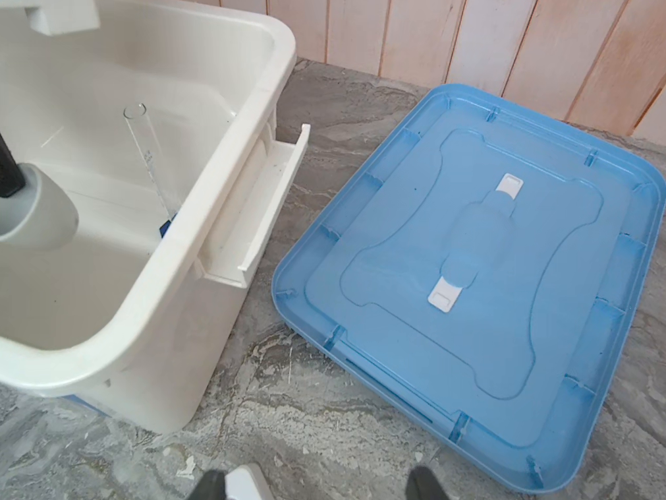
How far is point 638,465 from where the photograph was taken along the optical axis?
0.306 m

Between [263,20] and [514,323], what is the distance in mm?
277

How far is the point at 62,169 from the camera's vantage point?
425 millimetres

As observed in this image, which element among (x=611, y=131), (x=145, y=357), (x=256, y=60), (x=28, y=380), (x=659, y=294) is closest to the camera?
(x=28, y=380)

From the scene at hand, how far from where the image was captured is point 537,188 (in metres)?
0.430

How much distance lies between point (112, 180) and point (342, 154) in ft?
0.747

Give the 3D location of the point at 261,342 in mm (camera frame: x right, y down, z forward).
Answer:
(-57, 67, 344)

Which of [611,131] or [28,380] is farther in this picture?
[611,131]

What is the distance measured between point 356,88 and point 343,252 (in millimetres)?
227

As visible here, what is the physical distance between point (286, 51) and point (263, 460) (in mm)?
247

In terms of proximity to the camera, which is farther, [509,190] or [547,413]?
[509,190]

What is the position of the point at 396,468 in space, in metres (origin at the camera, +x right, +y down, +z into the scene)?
(0.041, 0.136, 0.299)

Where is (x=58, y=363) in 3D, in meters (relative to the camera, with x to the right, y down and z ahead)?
(-0.098, 0.038, 0.154)

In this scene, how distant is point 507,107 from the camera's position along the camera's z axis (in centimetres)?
48.2

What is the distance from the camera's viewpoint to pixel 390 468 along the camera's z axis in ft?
0.981

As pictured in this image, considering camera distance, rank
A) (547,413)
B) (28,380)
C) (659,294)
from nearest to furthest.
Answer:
(28,380)
(547,413)
(659,294)

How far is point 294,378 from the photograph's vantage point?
329mm

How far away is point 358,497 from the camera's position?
11.37 inches

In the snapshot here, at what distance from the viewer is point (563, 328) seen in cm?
35.1

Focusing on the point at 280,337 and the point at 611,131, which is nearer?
the point at 280,337

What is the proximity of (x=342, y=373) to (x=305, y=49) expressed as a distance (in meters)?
0.383

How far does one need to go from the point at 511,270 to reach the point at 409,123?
0.593ft

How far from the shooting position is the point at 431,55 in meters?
0.494
